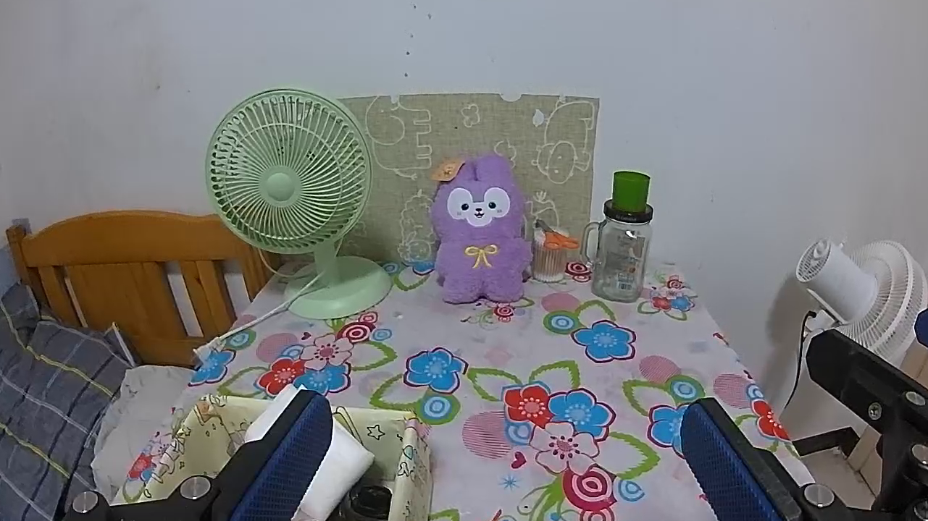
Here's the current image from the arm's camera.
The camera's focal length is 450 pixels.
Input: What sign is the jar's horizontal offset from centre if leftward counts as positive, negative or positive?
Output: negative
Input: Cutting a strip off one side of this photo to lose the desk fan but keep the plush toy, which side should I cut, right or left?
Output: left
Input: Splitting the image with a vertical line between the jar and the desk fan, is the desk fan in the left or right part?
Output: left
